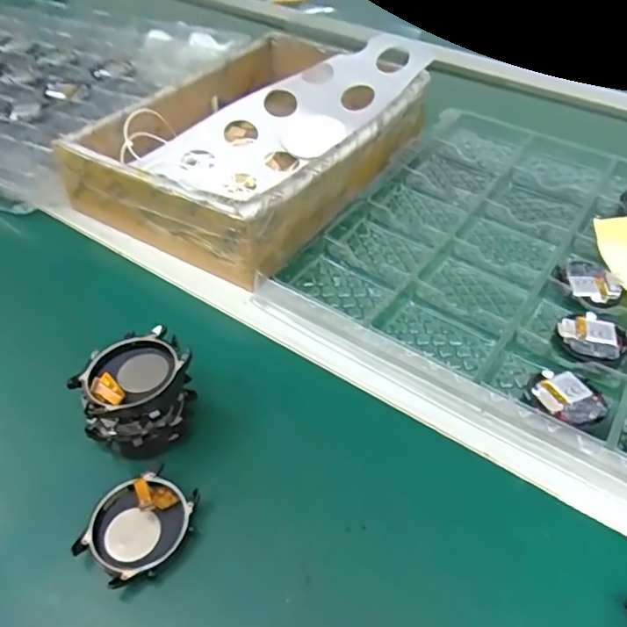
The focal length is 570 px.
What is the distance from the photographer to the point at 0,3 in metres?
0.790

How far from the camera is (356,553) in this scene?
26.2 cm

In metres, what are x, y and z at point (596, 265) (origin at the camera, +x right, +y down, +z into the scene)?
(0.202, -0.034, 0.406)

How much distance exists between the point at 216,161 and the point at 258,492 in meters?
0.285

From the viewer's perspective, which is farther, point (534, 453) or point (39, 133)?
point (39, 133)

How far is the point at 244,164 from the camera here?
0.463 metres

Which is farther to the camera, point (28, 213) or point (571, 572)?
point (28, 213)

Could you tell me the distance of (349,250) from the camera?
41.4 centimetres

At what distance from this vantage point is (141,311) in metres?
0.426

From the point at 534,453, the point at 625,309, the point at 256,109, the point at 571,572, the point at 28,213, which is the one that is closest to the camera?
the point at 571,572

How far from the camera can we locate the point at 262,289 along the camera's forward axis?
380 mm

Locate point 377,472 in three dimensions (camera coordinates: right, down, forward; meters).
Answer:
(0.033, 0.082, 0.292)

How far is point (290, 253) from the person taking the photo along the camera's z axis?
40.5 cm

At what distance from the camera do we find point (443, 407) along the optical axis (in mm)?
316

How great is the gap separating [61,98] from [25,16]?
0.970ft

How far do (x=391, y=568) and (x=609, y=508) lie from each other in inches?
4.36

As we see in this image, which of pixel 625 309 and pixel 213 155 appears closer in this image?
pixel 625 309

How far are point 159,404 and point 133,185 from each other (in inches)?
6.98

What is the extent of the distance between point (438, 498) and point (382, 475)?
3.0 cm

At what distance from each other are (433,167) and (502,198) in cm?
6.8

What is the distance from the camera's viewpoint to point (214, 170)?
0.455m

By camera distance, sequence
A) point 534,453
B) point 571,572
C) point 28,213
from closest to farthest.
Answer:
point 571,572
point 534,453
point 28,213

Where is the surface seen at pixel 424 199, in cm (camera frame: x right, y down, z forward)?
(9.2, -9.4, 47.2)
